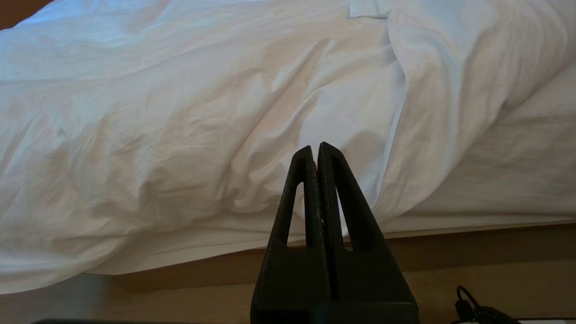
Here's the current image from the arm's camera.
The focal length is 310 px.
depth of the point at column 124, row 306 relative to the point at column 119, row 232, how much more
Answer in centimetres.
Around 39.3 cm.
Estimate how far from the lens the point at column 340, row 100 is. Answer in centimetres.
Around 35.5 cm.
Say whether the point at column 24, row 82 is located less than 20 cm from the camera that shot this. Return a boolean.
False
